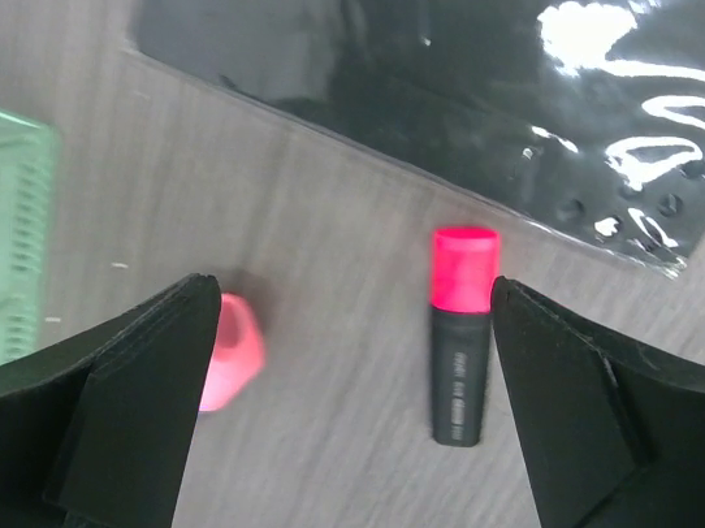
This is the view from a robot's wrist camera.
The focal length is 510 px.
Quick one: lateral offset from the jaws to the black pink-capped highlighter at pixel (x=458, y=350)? right 43 mm
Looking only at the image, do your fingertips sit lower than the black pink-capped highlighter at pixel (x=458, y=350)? no
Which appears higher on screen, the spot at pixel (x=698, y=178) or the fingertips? the spot at pixel (x=698, y=178)
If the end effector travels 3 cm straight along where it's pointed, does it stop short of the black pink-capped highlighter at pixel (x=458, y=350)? no
